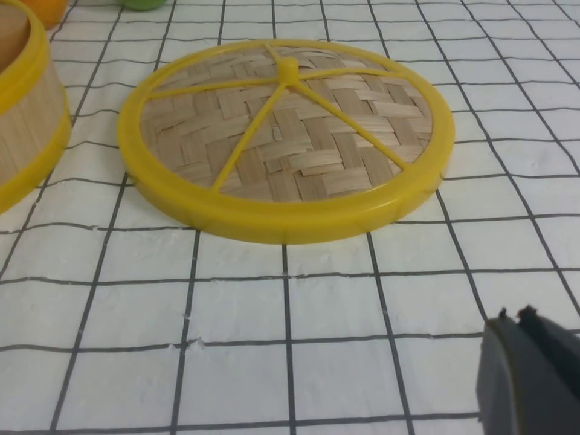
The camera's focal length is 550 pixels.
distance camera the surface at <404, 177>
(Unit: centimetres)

About 31.6 centimetres from the camera.

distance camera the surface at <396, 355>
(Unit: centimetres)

About 24.9 centimetres from the camera.

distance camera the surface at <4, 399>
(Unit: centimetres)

About 23.5 centimetres from the camera.

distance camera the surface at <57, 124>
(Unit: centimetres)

About 36.0 centimetres from the camera.

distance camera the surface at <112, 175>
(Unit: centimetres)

About 35.0 centimetres from the camera.

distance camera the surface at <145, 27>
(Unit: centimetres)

About 51.8 centimetres from the camera.

